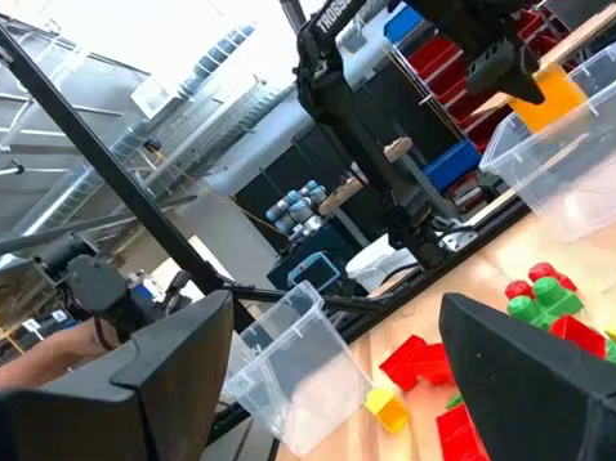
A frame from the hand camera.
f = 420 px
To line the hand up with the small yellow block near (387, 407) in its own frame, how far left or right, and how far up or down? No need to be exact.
Go 3 inches to the right and 11 inches down.

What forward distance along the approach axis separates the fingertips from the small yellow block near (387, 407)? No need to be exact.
11 inches or so.

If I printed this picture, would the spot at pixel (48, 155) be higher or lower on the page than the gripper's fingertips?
In the picture, the spot at pixel (48, 155) appears higher than the gripper's fingertips.

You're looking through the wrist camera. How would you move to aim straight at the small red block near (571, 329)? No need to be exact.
7 inches to the right and 4 inches down.

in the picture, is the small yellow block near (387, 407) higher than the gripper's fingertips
No.

